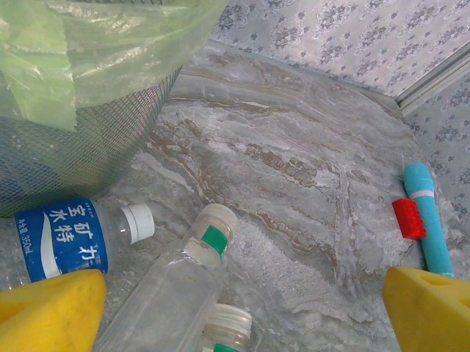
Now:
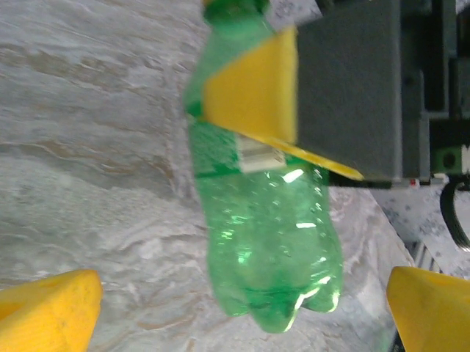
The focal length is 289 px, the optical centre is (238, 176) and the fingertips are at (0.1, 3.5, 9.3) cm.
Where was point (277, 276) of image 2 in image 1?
out of view
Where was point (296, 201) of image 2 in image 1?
out of view
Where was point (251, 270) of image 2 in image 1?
out of view
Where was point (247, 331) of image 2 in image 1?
out of view
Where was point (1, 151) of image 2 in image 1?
[240, 215]
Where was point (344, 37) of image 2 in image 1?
out of view
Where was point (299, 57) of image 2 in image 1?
out of view
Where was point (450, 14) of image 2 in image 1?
out of view
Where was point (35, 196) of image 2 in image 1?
[251, 252]
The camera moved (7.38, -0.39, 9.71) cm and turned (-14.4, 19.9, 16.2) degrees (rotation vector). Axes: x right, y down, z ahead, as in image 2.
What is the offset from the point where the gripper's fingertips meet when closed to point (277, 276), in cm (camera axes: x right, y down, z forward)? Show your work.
In image 1: out of view, so can't triangulate
Depth by eye: about 12.1 cm
Right of the camera = (x - centre x) * depth / focal length = (277 - 238) * 12.1 / 289 = 1.6 cm
Down from the camera = (y - centre y) * depth / focal length = (276 - 176) * 12.1 / 289 = 4.2 cm
From the fingertips = (right, down, depth) - fingertips = (1.6, 4.2, 12.1) - (0.1, 3.5, 9.3) = (1.5, 0.7, 2.8) cm
Between the fingers? no
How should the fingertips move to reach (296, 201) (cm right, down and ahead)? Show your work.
In image 1: out of view, so can't triangulate
Depth by eye: about 12.0 cm
Right of the camera = (x - centre x) * depth / focal length = (296 - 238) * 12.0 / 289 = 2.4 cm
Down from the camera = (y - centre y) * depth / focal length = (201 - 176) * 12.0 / 289 = 1.0 cm
From the fingertips = (right, down, depth) - fingertips = (2.4, 1.0, 12.0) - (0.1, 3.5, 9.3) = (2.3, -2.5, 2.7) cm
Between the fingers? no
